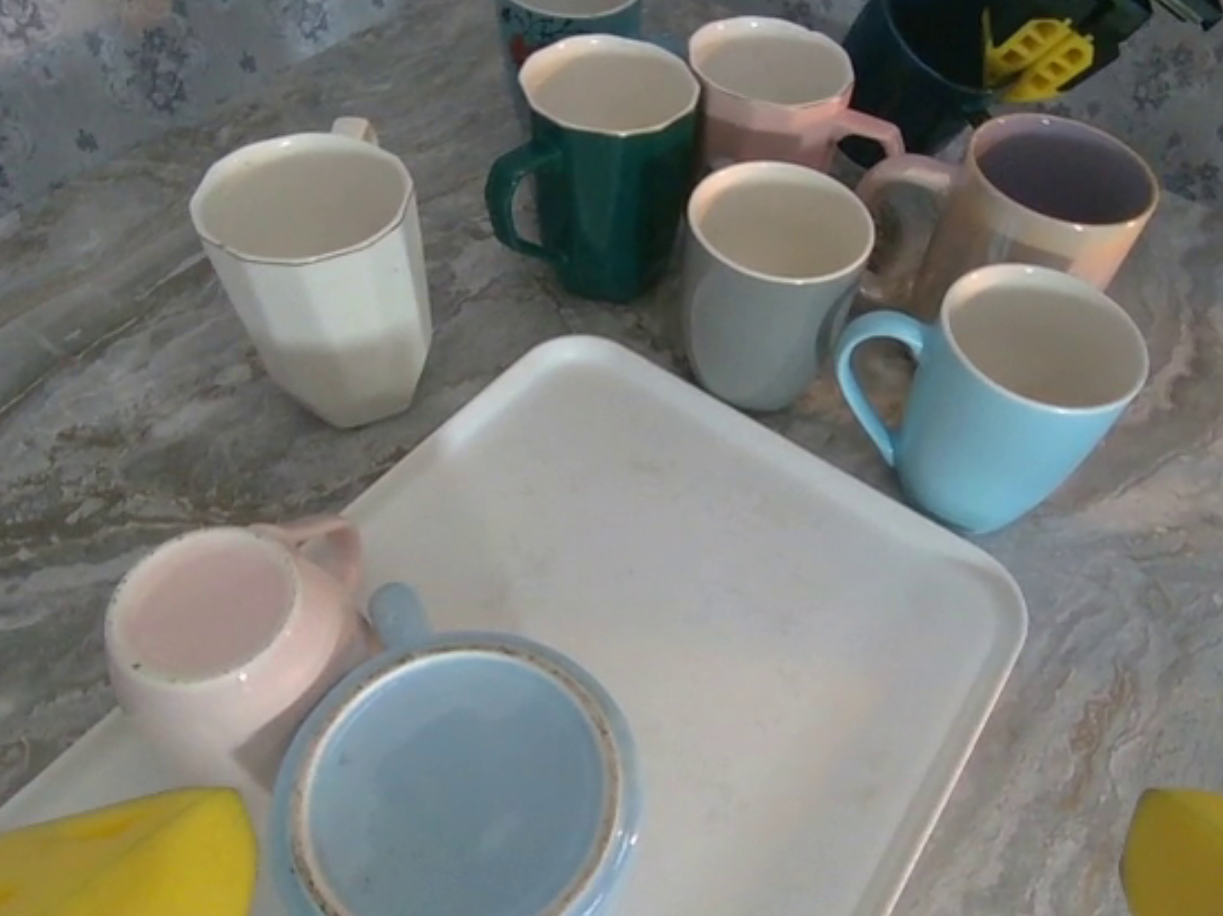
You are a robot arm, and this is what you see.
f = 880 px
- width across the light blue mug at 1032,361: 0.116 m
- the light blue mug at 1032,361/the dark blue mug at 915,43 farther from lens: the dark blue mug
- camera range to the pale pink mug at 777,78: 0.441 m
- measured distance the pale pink mug at 777,78 to the light blue mug at 1032,361: 0.196 m
- estimated depth of the white tray: 0.370 m
